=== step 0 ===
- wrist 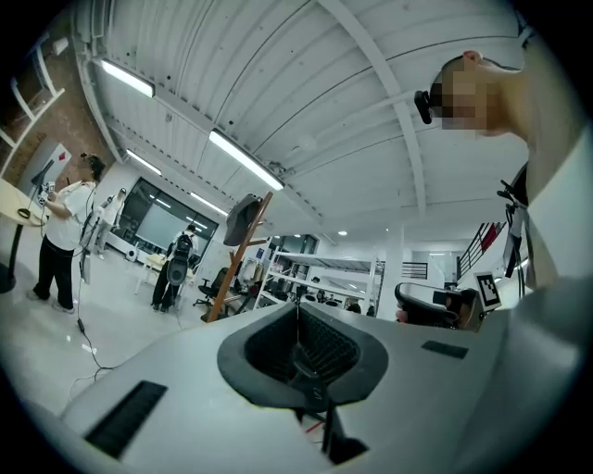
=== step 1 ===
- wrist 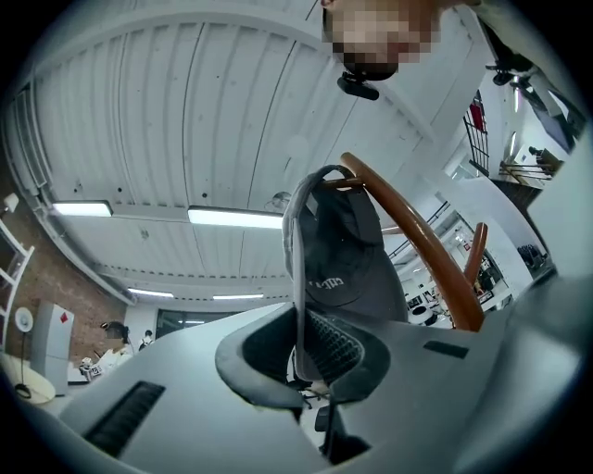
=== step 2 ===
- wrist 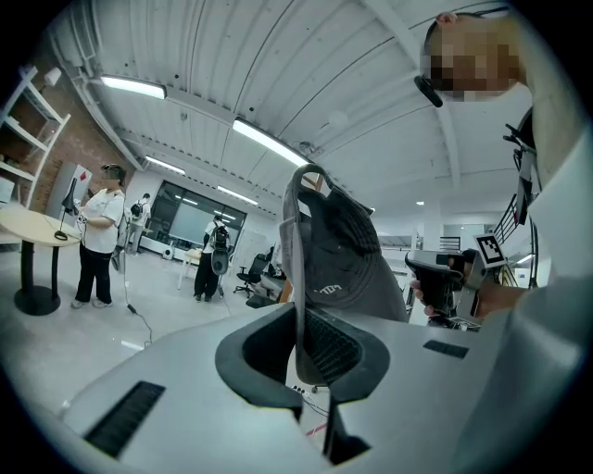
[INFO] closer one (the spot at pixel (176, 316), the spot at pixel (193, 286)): spot at pixel (176, 316)
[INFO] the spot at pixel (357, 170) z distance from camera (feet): 6.9
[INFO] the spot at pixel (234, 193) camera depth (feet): 12.1
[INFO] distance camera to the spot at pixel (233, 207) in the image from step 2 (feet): 17.2
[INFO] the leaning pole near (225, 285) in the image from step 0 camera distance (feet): 1.8
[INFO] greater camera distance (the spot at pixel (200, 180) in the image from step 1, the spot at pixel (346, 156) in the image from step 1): spot at pixel (200, 180) in the image from step 1
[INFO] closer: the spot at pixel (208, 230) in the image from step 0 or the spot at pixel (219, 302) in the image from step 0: spot at pixel (219, 302) in the image from step 0
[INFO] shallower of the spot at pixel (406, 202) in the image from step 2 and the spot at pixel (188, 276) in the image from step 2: spot at pixel (406, 202) in the image from step 2
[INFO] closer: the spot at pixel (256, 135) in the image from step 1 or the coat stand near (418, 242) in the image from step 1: coat stand near (418, 242) in the image from step 1
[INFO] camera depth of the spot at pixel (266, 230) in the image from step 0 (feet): 15.8
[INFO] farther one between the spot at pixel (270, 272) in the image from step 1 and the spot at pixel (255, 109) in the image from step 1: spot at pixel (270, 272) in the image from step 1
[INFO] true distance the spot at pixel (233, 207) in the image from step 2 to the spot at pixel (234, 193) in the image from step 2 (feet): 5.7
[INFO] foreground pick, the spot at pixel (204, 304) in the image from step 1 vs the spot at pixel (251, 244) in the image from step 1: spot at pixel (251, 244) in the image from step 1
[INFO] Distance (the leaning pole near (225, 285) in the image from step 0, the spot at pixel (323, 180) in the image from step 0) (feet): 6.6
